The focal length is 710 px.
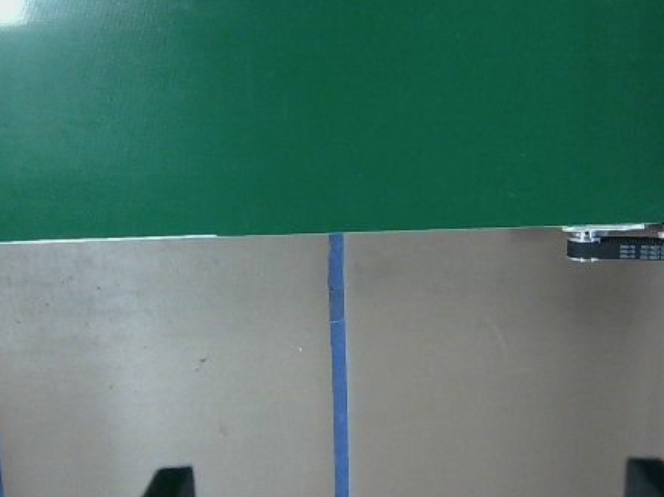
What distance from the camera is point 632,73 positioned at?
1.245ft

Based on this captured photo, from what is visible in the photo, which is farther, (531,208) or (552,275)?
(552,275)

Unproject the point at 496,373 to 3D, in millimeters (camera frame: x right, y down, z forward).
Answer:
(114, 86, 488)

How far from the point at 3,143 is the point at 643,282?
16.12 inches

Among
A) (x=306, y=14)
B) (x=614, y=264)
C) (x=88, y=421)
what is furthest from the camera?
(x=88, y=421)

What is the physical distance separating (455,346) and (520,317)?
1.91 inches

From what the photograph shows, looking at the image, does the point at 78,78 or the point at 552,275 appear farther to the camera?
the point at 552,275

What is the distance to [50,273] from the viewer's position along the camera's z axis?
0.481 metres

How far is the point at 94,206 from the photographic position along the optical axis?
0.401 meters

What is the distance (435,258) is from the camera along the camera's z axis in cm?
47.3

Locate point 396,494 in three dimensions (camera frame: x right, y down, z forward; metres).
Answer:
(0.046, 0.175, 0.507)

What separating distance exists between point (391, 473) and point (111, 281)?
0.236 m

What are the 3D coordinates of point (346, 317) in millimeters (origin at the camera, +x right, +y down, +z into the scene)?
(10, 47, 483)

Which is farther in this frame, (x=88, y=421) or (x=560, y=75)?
(x=88, y=421)

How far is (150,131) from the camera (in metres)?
0.393

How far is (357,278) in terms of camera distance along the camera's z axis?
1.565 ft

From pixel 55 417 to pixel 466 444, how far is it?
0.942ft

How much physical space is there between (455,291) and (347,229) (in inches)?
4.58

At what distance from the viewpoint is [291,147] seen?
1.285 feet

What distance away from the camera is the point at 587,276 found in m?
0.473

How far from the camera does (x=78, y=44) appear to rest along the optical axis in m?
0.385

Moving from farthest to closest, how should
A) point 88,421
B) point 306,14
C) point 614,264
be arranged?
point 88,421
point 614,264
point 306,14

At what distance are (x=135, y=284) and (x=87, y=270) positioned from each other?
0.110 ft
